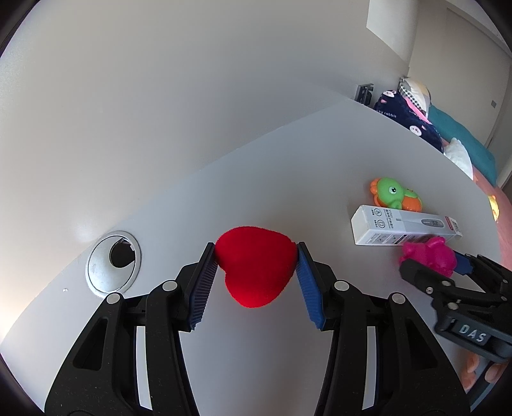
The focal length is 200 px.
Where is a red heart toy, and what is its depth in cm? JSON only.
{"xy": [258, 259], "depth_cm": 10.1}
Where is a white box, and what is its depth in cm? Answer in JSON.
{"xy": [376, 226], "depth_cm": 14.3}
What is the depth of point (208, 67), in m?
0.141
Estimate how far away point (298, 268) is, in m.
0.108
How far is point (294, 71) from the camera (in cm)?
22.5
